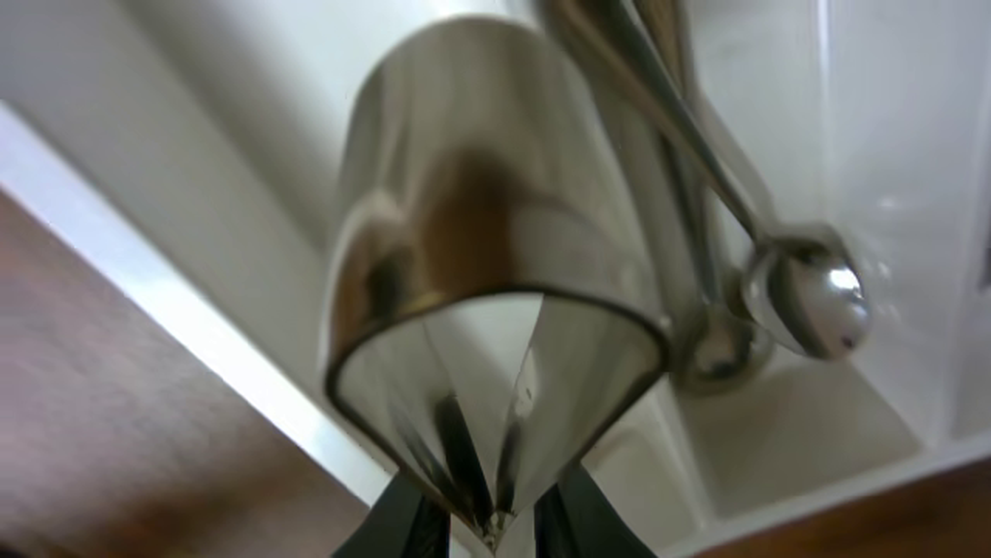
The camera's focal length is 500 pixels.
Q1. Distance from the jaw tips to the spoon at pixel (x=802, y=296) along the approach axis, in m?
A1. About 0.098 m.

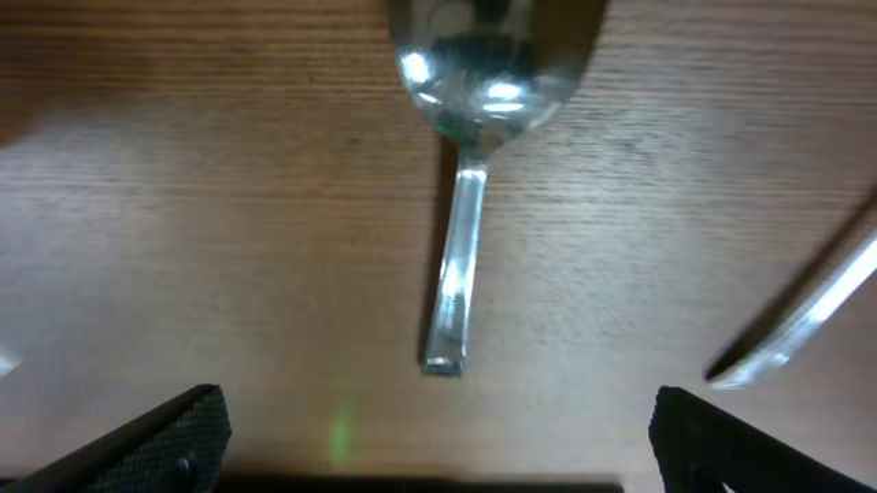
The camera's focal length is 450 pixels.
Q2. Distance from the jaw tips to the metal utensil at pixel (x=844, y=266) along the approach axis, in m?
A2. About 0.061 m.

